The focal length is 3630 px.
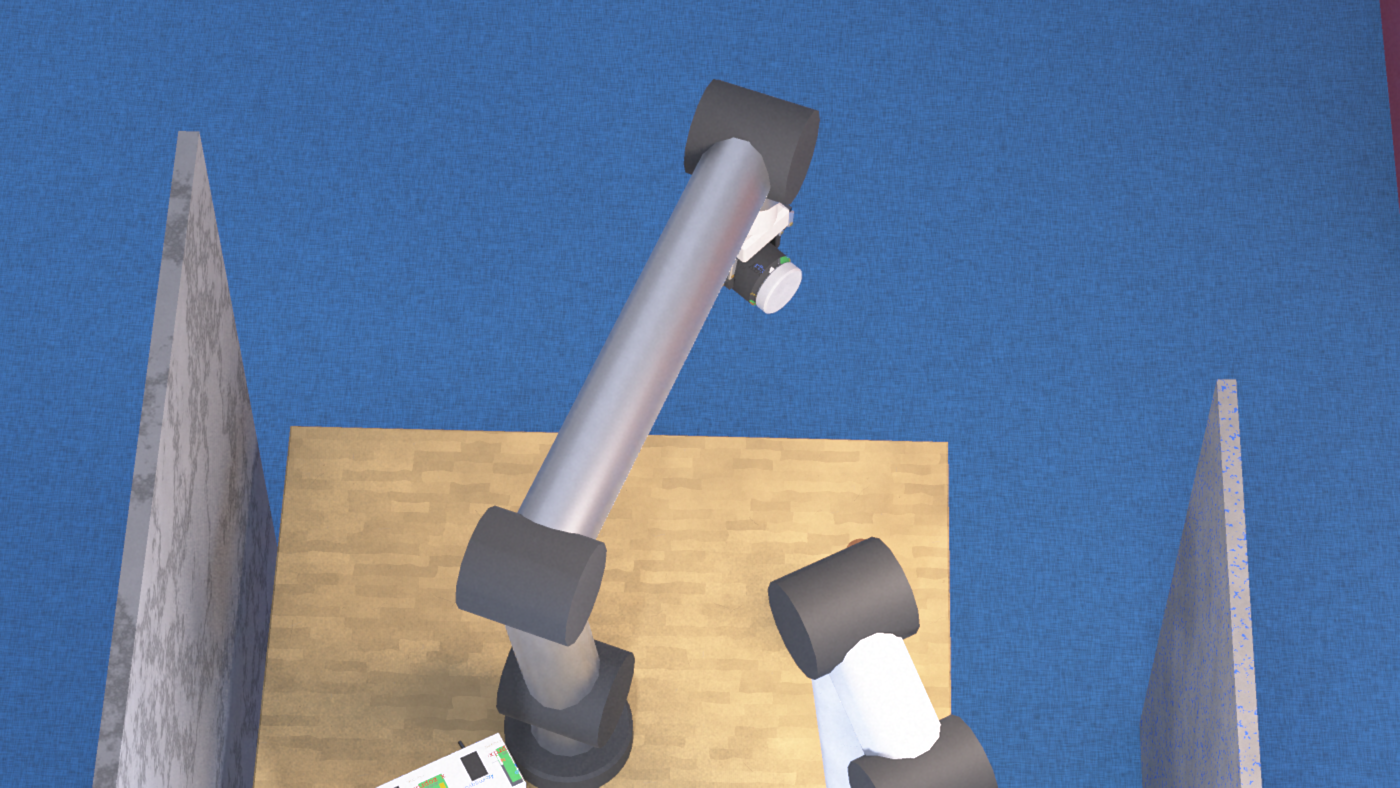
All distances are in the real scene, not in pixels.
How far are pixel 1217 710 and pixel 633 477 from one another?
66.1cm

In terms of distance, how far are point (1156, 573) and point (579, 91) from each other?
105.8 cm

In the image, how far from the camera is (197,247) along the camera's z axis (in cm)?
347.5

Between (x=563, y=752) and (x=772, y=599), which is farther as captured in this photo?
(x=563, y=752)

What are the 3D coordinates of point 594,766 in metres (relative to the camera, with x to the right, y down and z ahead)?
(-0.106, 0.373, 3.631)

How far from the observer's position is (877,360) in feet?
15.48

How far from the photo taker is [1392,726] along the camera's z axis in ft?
14.54

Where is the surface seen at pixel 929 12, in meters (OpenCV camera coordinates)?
(0.319, -0.529, 5.032)

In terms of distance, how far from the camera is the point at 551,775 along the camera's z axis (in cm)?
362.5

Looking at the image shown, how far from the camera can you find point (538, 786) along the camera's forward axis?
3.65 meters

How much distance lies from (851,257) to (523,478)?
1064 mm

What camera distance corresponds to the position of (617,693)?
3.57 meters

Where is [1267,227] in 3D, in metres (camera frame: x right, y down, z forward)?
(0.757, -0.222, 4.835)

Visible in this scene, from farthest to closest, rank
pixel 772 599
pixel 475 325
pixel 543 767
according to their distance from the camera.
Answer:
pixel 475 325 → pixel 543 767 → pixel 772 599

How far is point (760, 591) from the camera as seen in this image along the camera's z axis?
3.78 m

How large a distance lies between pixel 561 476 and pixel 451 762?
28.7 cm

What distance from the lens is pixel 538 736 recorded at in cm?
362.9

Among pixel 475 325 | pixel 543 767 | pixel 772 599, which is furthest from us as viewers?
pixel 475 325

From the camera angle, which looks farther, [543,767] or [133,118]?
[133,118]

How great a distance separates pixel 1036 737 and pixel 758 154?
1.13m

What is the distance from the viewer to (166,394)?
10.862 feet

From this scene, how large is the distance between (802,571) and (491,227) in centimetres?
168.1
